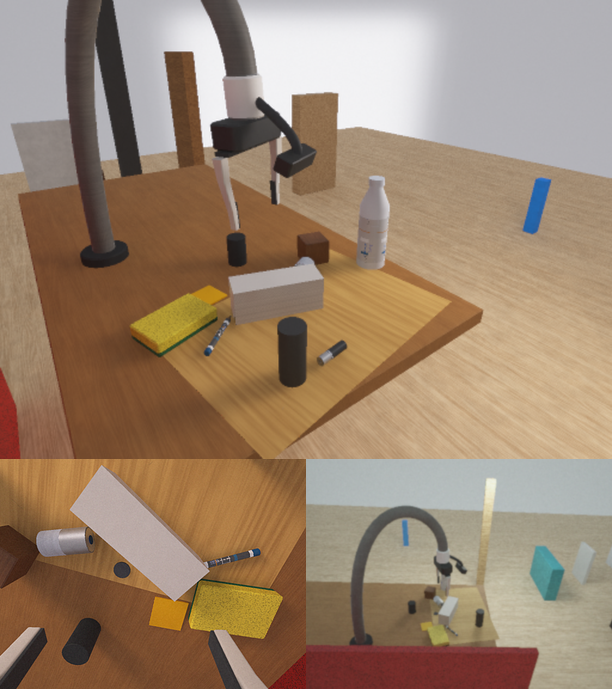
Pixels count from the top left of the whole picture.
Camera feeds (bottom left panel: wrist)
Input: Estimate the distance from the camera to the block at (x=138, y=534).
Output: 19.0 centimetres
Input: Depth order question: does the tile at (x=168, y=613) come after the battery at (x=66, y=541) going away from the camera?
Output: yes
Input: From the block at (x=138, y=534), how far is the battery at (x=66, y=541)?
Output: 9.4 centimetres
